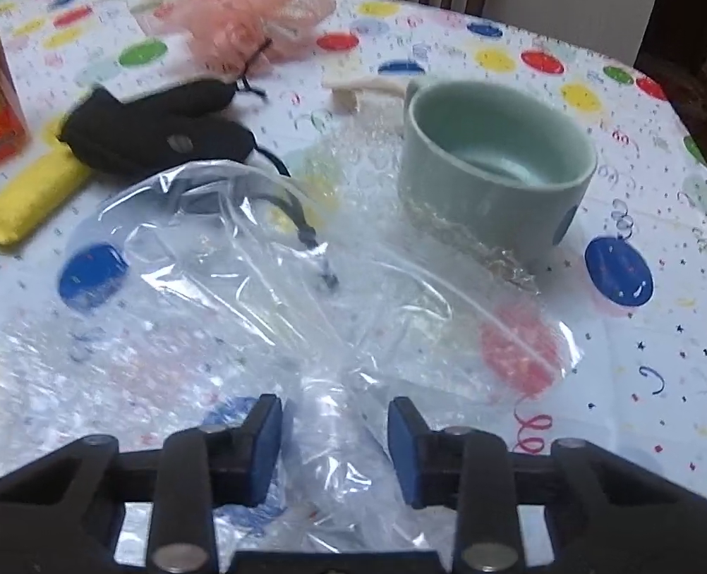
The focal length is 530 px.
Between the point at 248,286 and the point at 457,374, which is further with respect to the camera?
the point at 248,286

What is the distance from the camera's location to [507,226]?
204 mm

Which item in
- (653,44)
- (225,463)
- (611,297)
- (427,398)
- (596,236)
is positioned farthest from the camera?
(653,44)

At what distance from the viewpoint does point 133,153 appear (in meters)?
0.25

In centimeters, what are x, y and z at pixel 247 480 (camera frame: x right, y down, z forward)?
(-2.0, 3.7, 9.5)

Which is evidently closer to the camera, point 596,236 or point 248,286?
point 248,286

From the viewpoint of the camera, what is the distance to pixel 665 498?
7.3cm

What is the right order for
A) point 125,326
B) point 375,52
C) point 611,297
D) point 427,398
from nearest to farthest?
point 427,398
point 125,326
point 611,297
point 375,52

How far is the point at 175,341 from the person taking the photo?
0.708 ft

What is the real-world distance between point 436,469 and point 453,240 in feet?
0.42

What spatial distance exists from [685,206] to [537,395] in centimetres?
21.5

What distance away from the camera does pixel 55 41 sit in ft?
1.38

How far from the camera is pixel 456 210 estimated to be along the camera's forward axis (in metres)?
0.21

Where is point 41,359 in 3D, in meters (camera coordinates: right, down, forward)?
(-0.138, 0.032, 0.202)

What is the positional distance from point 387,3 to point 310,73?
0.19m

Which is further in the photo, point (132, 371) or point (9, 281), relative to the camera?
point (9, 281)

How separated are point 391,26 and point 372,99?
0.18m

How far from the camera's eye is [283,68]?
382 mm

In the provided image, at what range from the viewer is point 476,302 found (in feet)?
0.68

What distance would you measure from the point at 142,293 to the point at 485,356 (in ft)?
0.51

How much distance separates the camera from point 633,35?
1.02m

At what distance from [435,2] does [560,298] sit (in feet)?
3.36

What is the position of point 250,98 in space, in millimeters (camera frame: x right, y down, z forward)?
(-72, -133, 350)
